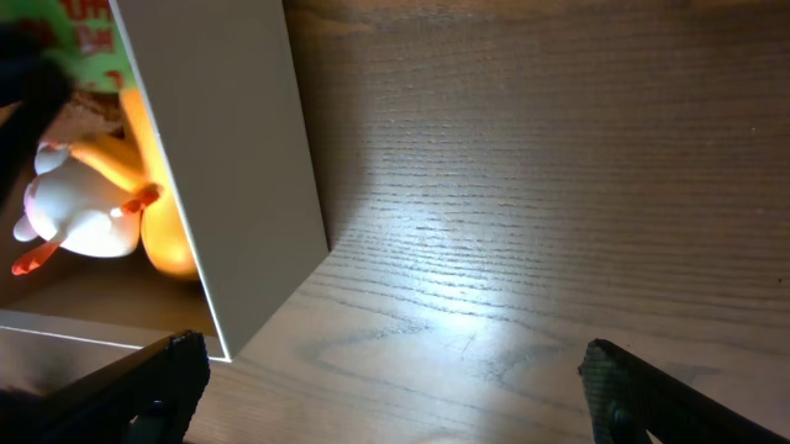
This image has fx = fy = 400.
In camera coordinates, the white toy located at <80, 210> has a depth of 0.19 meters.
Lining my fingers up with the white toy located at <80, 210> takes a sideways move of 0.15 meters left.
